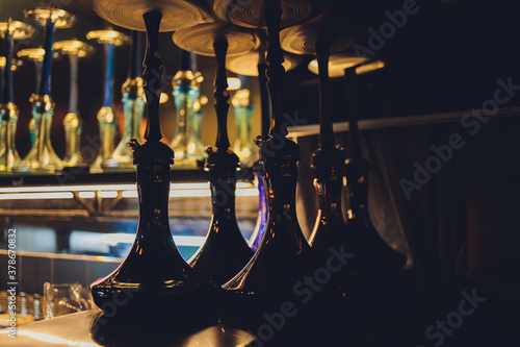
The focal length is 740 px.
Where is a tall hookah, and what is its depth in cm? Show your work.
Pixel: (221, 160)
Opposite edges: (216, 23), (223, 283)
Span in pixels = √((223 − 216)² + (283 − 23)²) = 260 px
Physical span ≈ 49.0 cm
Depth = focal length × physical span / span in pixels = 740 × 49.0 / 260 = 139.5 cm
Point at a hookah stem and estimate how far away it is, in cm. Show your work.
Pixel: (153, 75)
Opposite edges: (152, 10), (153, 141)
Span in pixels = √((153 − 152)² + (141 − 10)²) = 131 px
Physical span ≈ 21.4 cm
Depth = focal length × physical span / span in pixels = 740 × 21.4 / 131 = 120.9 cm
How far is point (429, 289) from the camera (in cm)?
186.0
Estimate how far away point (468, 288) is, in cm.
180.7
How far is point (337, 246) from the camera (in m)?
1.367
